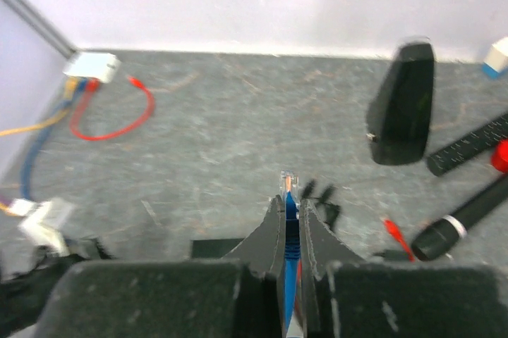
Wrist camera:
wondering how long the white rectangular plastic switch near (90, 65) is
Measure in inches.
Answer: 4.7
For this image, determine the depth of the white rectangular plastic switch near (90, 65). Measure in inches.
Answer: 28.1
